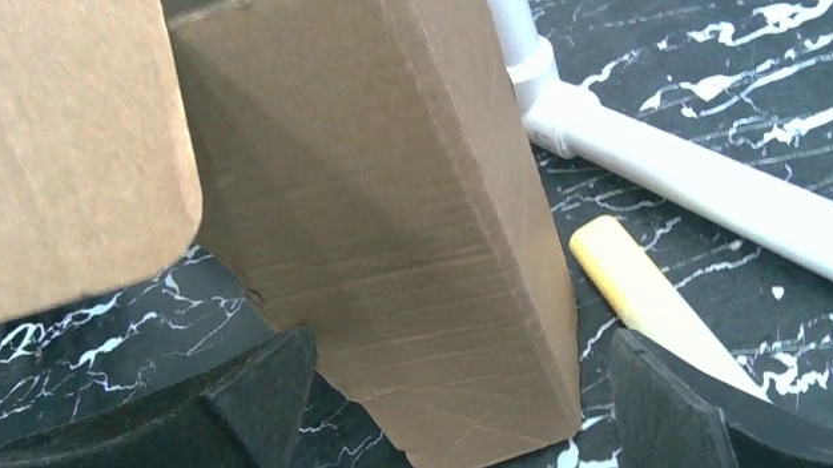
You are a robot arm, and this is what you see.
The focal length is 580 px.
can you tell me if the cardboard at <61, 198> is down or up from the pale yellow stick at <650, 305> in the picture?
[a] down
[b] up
b
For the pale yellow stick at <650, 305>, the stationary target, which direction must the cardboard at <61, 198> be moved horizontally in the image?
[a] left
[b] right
b
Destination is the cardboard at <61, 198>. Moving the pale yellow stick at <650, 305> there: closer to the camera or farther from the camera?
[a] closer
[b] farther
a
